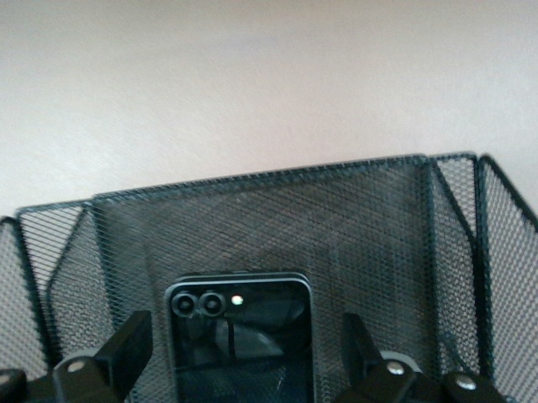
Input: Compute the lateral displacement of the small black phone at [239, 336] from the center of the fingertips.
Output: left: 0.4 cm
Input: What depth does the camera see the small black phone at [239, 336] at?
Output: approx. 15.4 cm
